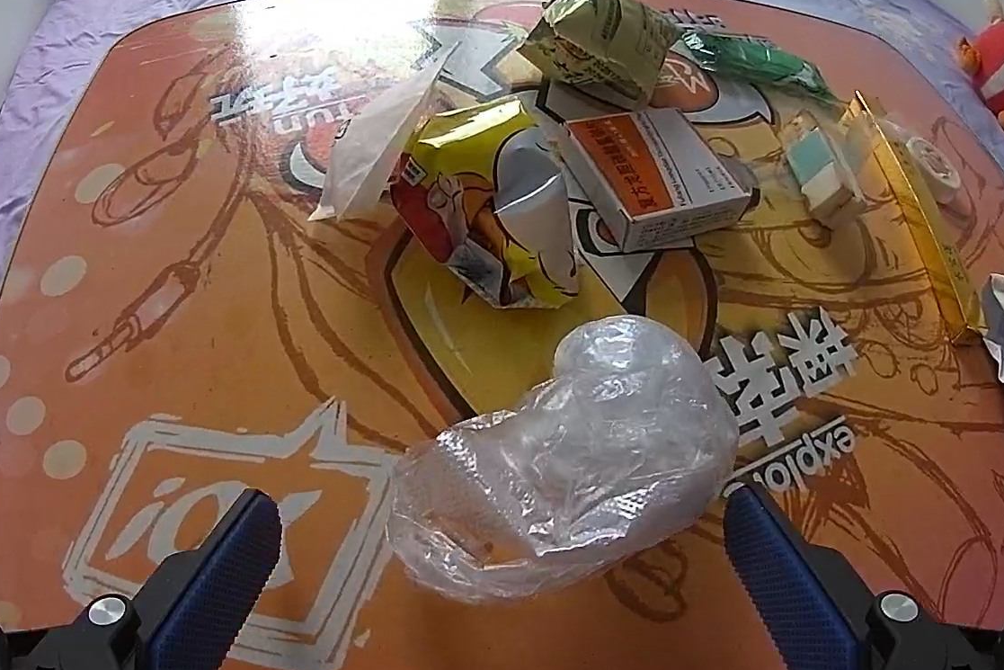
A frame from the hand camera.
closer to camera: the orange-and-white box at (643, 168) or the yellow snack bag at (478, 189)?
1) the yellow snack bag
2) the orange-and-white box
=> 1) the yellow snack bag
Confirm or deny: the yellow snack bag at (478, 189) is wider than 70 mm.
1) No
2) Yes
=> 1) No
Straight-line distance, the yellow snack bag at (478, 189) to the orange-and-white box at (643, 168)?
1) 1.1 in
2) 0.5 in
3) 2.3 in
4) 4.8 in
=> 3) 2.3 in
